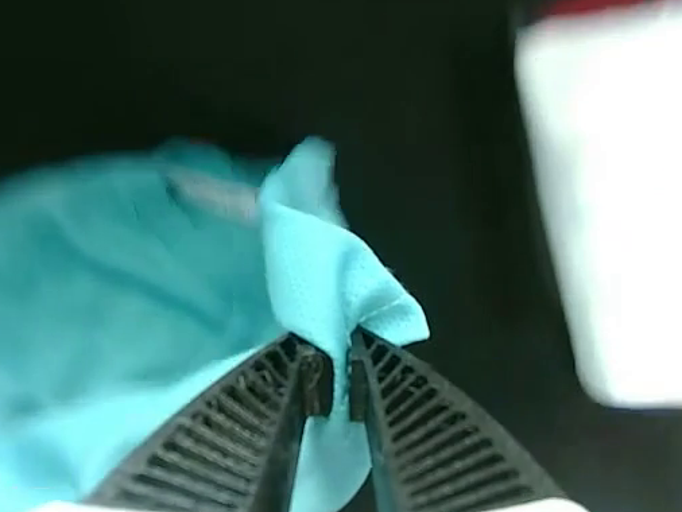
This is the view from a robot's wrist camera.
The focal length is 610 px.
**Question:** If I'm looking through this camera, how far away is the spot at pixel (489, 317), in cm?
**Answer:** approximately 29.6 cm

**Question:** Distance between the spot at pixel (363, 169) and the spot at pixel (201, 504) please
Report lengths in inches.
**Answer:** approximately 9.7 in

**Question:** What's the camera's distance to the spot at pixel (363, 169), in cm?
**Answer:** approximately 31.8 cm

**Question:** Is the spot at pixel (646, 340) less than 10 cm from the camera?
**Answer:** no

